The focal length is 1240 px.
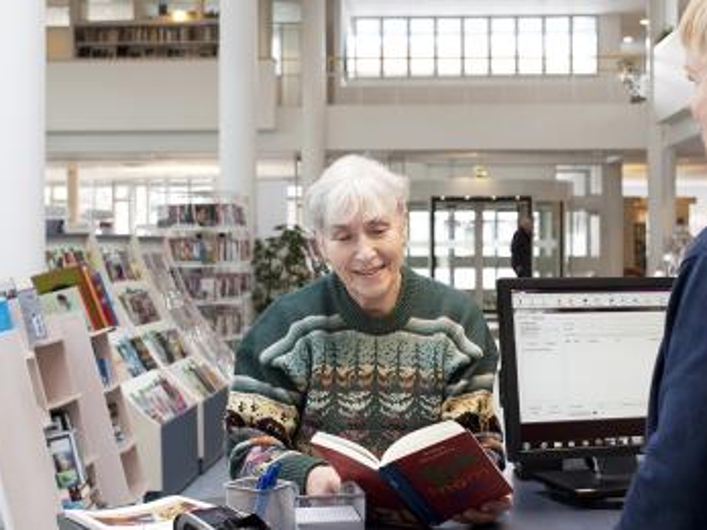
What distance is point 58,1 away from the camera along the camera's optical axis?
2338cm

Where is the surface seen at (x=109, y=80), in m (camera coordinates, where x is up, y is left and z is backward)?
(3.02, 4.00, -20.47)

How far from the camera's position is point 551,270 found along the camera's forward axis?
2407 centimetres

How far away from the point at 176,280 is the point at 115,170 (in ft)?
50.5

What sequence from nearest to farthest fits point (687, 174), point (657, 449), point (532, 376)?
point (657, 449) → point (532, 376) → point (687, 174)

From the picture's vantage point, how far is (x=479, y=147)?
70.2ft

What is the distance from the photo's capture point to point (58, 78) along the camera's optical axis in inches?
806

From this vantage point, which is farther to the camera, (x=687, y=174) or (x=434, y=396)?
(x=687, y=174)

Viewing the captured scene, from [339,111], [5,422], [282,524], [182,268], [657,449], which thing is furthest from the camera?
[339,111]

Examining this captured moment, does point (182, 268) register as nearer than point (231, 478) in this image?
No

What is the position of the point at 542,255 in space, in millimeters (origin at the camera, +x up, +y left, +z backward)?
(180, -3710, -24136)

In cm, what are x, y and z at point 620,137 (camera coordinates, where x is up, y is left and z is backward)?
(221, -462, -2130)

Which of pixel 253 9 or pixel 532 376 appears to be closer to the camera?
pixel 532 376

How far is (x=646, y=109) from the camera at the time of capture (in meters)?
21.2

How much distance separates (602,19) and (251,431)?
25282 millimetres

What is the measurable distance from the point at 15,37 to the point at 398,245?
494 centimetres

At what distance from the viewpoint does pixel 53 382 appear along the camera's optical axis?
5.81 m

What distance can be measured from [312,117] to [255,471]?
1838 cm

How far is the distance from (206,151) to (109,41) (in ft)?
11.3

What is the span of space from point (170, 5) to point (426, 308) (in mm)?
21815

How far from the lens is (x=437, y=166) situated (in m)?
24.0

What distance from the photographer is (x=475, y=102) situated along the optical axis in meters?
21.9

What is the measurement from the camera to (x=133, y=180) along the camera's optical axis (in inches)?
1070
